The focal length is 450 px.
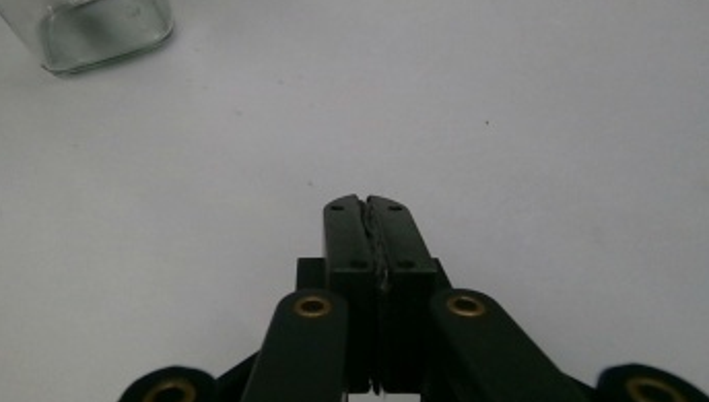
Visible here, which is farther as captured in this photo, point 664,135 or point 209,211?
point 664,135

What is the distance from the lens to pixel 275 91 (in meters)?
0.216

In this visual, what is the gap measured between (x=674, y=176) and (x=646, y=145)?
0.018 m

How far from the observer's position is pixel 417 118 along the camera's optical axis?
210mm

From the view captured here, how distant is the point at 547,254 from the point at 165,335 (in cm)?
14.4

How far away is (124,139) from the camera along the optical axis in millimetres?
199

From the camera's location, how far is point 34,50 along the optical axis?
0.741 feet

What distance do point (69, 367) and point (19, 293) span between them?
0.038 m

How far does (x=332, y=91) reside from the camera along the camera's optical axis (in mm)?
217

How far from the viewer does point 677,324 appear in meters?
0.163

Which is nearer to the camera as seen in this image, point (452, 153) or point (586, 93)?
point (452, 153)

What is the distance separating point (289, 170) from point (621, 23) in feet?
0.651

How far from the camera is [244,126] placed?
20.4 cm

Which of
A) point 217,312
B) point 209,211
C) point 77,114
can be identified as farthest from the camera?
point 77,114

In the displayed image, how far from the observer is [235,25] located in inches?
9.49

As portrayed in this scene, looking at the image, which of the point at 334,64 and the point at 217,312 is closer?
the point at 217,312

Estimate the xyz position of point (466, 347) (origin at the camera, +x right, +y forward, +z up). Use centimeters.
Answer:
(1.5, 6.2, -2.0)

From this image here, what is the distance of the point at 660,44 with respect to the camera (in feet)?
0.794

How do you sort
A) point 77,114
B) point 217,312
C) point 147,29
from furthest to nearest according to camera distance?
point 147,29, point 77,114, point 217,312

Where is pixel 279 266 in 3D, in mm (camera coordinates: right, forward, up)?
(-29, 168, -25)

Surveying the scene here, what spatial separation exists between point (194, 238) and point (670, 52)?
25.0cm

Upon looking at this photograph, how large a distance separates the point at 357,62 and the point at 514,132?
0.083 metres

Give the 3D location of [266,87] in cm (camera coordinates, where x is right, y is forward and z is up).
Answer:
(-4.3, 21.7, 5.6)
